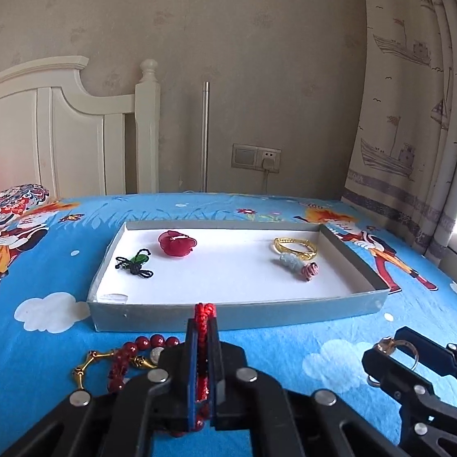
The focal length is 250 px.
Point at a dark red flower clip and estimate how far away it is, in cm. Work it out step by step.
Position in the image: (174, 244)
Opposite edges: (159, 237), (191, 251)
Size in the image = √((191 - 159)² + (251 - 237)²) = 35 px
Physical size ≈ 4.4 cm
Distance = focal length · physical size / size in the image = 250 · 4.4 / 35 = 31.4 cm
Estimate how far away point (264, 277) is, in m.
0.279
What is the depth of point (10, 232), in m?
0.353
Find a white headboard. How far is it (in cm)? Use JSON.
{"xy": [30, 123], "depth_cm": 74.3}
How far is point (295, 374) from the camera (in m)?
0.171
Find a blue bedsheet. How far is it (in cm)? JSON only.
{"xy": [9, 345], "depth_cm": 17.0}
